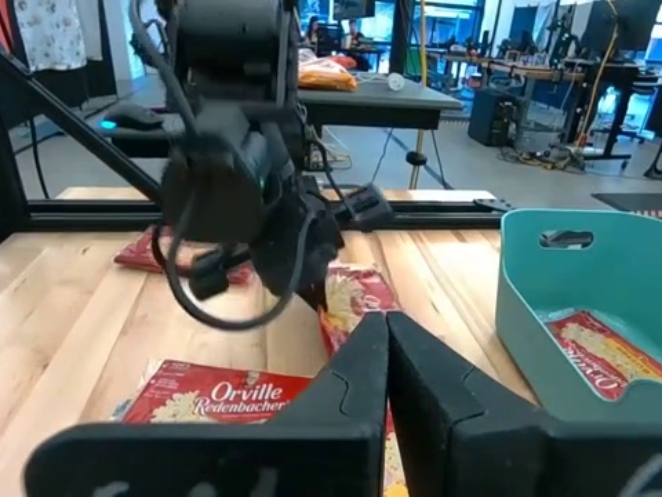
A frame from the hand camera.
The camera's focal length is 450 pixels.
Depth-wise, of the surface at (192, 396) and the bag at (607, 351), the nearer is the surface at (192, 396).
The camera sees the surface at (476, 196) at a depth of 77 centimeters.
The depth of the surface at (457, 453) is 6 centimeters.
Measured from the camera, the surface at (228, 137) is 24 centimeters away.
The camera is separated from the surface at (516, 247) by 44 centimeters.
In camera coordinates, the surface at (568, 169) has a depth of 373 centimeters.
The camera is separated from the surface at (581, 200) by 304 centimeters.
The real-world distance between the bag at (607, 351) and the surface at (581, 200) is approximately 305 centimeters.
